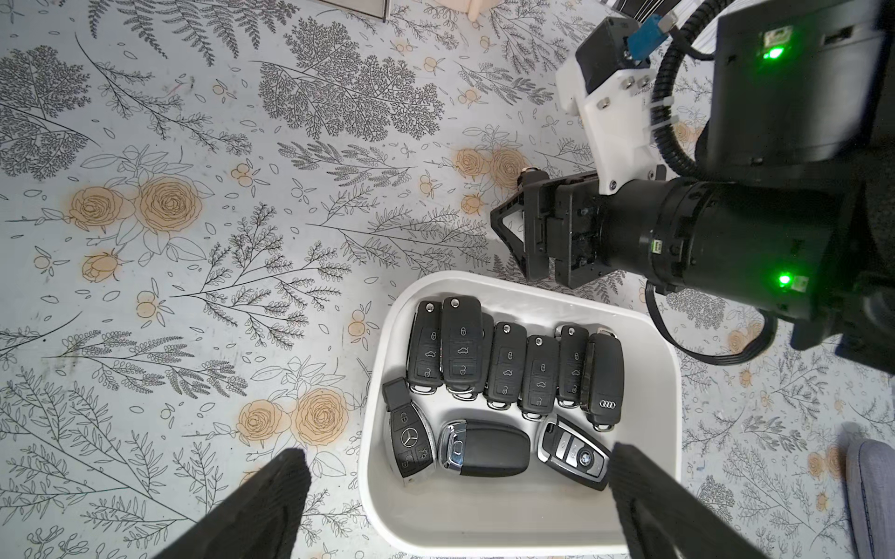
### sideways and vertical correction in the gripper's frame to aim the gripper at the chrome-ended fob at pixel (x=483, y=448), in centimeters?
The alignment correction needed for the chrome-ended fob at pixel (x=483, y=448) in the gripper's own frame is 2.5 cm right and 14.1 cm down.

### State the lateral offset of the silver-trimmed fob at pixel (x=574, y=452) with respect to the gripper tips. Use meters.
Laterally, the silver-trimmed fob at pixel (x=574, y=452) lies away from the gripper tips by 0.107 m right.

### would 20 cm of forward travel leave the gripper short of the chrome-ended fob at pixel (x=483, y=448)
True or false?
false

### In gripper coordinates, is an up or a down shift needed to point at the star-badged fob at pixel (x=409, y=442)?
In the tool frame, the vertical direction toward the star-badged fob at pixel (x=409, y=442) is down.

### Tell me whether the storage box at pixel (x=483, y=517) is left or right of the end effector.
Measured against the claw, the storage box at pixel (x=483, y=517) lies right.

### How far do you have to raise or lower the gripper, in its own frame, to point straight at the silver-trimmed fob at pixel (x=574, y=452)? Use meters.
The gripper's vertical error to the silver-trimmed fob at pixel (x=574, y=452), expressed in its own frame, is 0.162 m down.

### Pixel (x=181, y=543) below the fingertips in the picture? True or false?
True.

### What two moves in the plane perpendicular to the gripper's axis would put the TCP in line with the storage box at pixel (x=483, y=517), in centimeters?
In the tool frame, pointing the fingers straight at the storage box at pixel (x=483, y=517) calls for a shift of 2.2 cm right and 15.7 cm down.

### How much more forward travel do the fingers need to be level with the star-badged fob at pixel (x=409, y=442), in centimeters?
In the gripper's forward direction, the gap from the tips to the star-badged fob at pixel (x=409, y=442) measures 10.0 cm.

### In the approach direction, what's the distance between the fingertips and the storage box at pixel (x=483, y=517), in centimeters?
The forward distance from the fingertips along the tool axis to the storage box at pixel (x=483, y=517) is 6.9 cm.

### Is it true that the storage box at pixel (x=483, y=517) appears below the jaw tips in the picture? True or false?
True.

